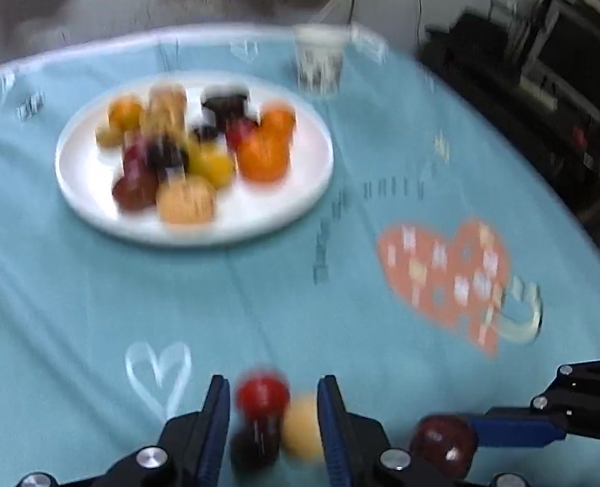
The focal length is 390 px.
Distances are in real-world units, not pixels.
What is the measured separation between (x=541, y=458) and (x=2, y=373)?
1.310 ft

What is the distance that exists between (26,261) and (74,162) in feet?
0.335

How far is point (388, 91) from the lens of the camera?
520 mm

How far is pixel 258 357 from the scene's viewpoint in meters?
0.241

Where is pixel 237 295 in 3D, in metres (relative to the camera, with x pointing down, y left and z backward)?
(0.036, 0.044, -0.268)

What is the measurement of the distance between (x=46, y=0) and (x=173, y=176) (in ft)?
2.923

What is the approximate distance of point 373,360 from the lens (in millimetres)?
257

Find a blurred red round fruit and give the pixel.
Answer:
(262, 394)

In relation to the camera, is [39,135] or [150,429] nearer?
[150,429]

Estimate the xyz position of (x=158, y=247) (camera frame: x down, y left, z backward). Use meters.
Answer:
(0.002, 0.107, -0.280)

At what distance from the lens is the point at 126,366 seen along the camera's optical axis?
0.712 feet

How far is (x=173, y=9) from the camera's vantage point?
0.885 metres

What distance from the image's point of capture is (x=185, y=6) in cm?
89.3

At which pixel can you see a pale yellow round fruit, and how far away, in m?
(303, 435), 0.191 m

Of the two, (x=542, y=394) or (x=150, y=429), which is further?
(x=150, y=429)

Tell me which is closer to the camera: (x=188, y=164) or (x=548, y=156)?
(x=188, y=164)

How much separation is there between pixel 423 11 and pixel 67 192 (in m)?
1.336

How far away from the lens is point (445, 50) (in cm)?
116.0

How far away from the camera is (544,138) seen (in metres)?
0.923

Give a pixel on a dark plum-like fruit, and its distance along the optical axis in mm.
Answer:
[252, 447], 193 mm

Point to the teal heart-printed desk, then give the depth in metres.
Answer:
[18, 297], 0.225 metres
